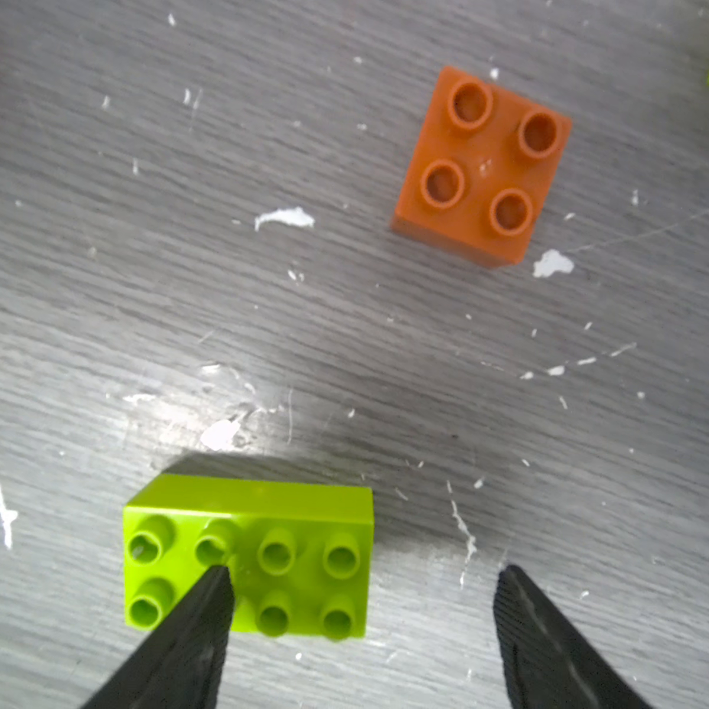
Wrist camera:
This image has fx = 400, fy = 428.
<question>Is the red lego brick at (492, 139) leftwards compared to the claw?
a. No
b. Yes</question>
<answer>a.</answer>
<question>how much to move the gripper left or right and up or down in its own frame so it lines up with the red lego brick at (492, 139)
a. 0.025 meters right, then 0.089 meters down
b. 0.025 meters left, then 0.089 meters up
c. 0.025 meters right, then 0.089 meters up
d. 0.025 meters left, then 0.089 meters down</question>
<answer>c.</answer>
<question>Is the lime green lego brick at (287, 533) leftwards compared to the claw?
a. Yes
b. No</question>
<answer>a.</answer>
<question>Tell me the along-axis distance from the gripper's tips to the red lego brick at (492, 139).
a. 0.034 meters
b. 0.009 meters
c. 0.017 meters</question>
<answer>a.</answer>
